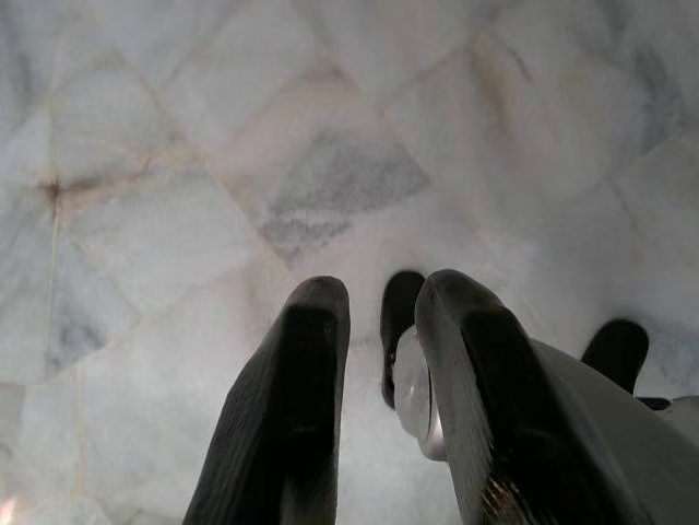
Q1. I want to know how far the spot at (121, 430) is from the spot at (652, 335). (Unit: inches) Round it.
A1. 32

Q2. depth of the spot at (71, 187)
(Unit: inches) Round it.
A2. 28

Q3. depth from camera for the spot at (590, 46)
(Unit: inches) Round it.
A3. 25

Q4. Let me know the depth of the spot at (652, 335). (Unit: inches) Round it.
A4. 24

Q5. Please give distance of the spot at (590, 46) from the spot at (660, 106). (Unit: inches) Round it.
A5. 5

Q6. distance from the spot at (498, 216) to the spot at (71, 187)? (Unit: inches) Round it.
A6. 26

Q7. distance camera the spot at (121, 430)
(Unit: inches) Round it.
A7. 28

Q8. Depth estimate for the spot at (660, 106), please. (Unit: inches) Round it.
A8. 24

